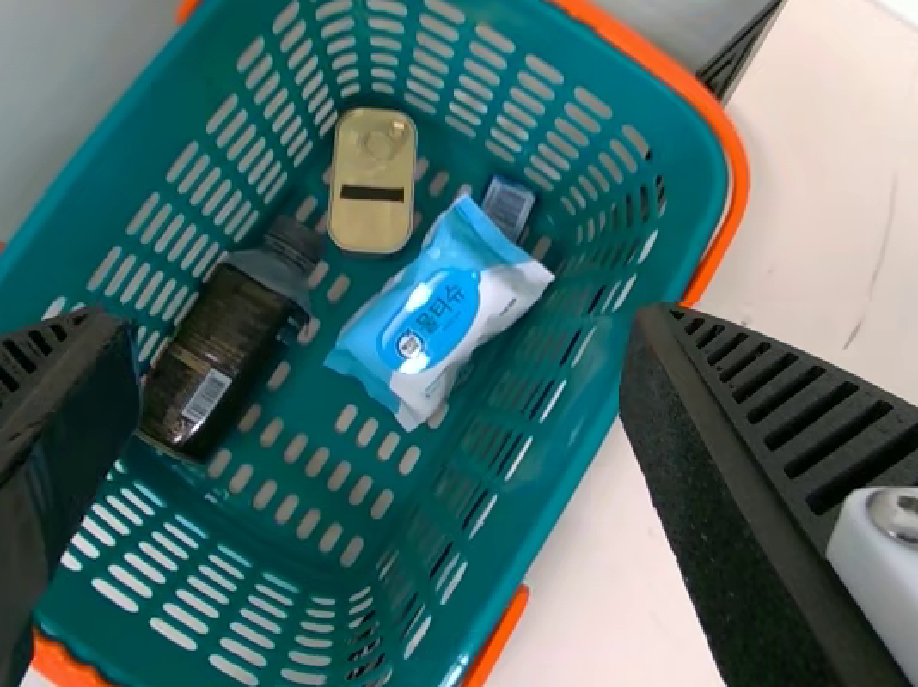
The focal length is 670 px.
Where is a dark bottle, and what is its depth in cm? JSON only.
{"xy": [251, 301], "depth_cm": 41.4}
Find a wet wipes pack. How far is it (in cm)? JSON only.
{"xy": [470, 284], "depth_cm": 42.4}
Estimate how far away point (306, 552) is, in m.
0.452
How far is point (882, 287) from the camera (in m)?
0.375
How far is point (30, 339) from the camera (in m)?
0.100
